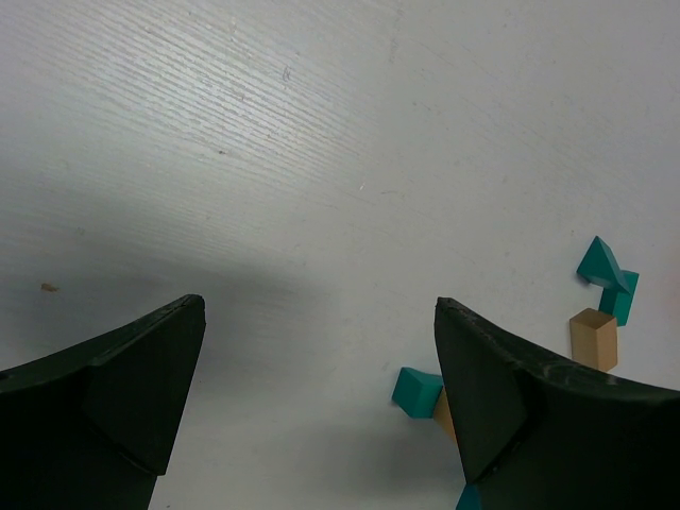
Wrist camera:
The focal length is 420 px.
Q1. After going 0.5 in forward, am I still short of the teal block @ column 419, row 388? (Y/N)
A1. Y

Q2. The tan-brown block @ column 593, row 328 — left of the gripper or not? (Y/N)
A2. N

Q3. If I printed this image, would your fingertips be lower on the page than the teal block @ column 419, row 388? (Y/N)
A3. N

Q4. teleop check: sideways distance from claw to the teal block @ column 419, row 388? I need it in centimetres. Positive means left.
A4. -6.2

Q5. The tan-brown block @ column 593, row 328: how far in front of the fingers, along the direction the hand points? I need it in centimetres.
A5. 9.0

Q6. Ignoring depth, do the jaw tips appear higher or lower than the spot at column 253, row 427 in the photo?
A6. higher

